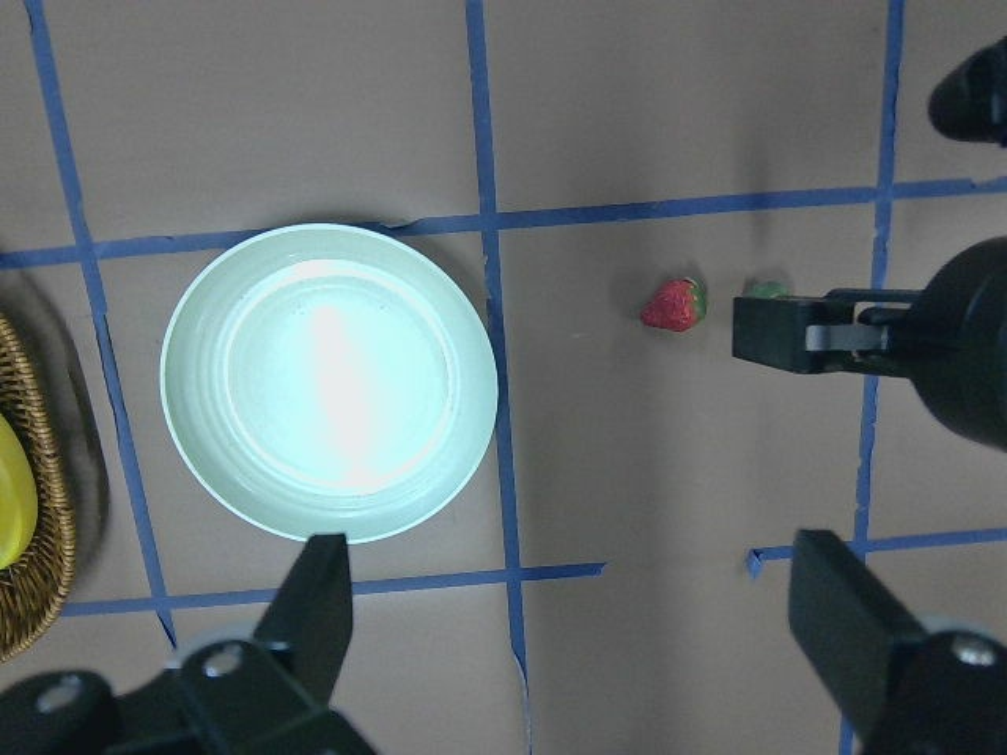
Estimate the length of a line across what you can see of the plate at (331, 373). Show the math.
True size ~ 19.7 cm
Edges: (161, 383), (496, 383)
Size in pixels = 496 - 161 = 335 px
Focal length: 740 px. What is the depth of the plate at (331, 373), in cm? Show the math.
Depth = focal length * true size / size in pixels = 740 * 19.7 / 335 = 43.5 cm
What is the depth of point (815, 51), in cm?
41.9
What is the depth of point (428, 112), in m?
0.419
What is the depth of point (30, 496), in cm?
44.0
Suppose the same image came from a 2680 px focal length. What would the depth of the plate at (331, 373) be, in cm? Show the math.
Depth = focal length * true size / size in pixels = 2680 * 19.7 / 335 = 157.6 cm
